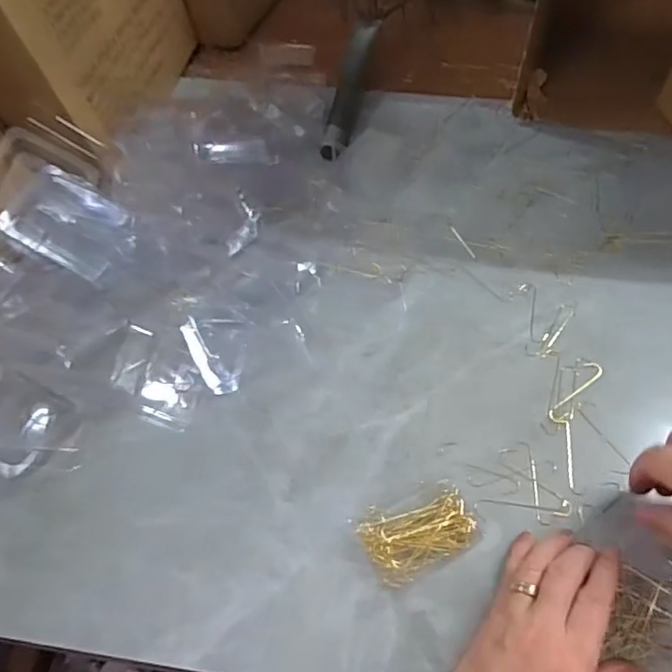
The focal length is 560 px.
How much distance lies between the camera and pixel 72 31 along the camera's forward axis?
574 millimetres

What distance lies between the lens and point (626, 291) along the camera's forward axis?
45.5 centimetres

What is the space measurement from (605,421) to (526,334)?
3.81 inches

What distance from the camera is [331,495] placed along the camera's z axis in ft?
1.32

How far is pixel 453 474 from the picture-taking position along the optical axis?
0.39m

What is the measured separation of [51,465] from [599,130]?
1.972ft

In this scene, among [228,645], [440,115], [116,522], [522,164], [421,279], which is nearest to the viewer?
[228,645]

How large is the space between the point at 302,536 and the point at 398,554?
72mm

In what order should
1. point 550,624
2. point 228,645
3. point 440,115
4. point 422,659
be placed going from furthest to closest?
point 440,115, point 228,645, point 422,659, point 550,624

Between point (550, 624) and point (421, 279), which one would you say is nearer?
point (550, 624)

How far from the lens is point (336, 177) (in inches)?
22.92

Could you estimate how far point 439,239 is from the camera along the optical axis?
53.1 centimetres

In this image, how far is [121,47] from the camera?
2.088 feet

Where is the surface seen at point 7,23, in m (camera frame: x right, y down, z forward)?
(-0.246, -0.242, 0.516)

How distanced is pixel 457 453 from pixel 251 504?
5.99 inches

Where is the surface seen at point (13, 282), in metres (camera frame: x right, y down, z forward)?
(-0.260, -0.041, 0.538)

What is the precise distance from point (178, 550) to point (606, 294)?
391 millimetres

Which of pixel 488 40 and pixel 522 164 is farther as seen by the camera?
pixel 488 40

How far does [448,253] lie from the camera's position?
0.52m

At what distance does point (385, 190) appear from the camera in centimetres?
57.7

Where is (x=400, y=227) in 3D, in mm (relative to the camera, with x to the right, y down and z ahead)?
(70, -104, 553)

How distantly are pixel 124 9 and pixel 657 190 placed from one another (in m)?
0.56

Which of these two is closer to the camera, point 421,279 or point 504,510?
point 504,510
